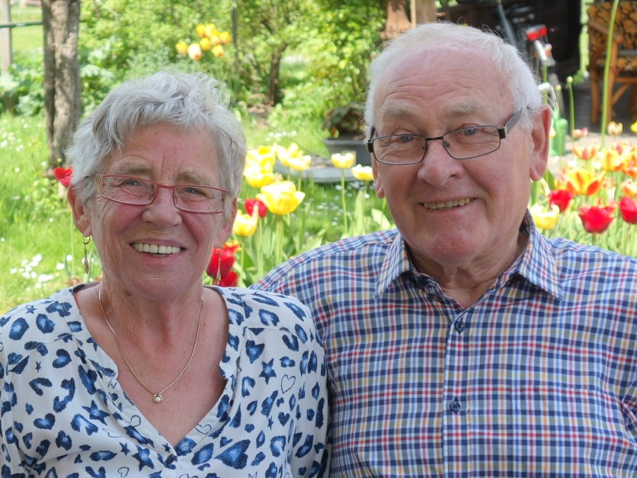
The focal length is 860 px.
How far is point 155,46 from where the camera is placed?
9.01m

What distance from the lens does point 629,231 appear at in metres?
3.84

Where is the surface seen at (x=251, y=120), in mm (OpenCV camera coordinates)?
(-688, -1205, 8762)

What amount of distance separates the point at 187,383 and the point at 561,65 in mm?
10285

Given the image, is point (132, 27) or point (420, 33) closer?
point (420, 33)

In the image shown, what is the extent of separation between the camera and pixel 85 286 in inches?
72.7

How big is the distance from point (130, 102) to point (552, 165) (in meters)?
5.35

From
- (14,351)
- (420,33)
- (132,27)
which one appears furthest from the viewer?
(132,27)

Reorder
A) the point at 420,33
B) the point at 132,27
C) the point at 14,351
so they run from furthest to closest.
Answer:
the point at 132,27, the point at 420,33, the point at 14,351

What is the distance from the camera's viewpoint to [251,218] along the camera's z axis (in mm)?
3052

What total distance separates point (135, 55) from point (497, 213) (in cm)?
791

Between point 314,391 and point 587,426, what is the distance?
1.85ft

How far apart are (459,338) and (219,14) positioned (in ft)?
28.1

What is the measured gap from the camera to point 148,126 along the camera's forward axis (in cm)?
165

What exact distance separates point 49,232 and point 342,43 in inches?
166

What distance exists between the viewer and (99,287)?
1.81 m

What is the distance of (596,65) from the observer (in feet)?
28.1

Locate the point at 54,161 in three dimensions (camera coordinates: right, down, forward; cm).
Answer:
(-156, -46, 506)

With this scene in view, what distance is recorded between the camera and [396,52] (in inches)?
75.4

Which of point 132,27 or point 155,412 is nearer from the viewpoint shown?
point 155,412

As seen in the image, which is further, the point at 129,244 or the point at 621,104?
the point at 621,104

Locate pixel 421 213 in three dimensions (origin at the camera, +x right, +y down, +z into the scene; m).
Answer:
(0.22, -0.05, 1.80)

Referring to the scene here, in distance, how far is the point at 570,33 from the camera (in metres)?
11.2
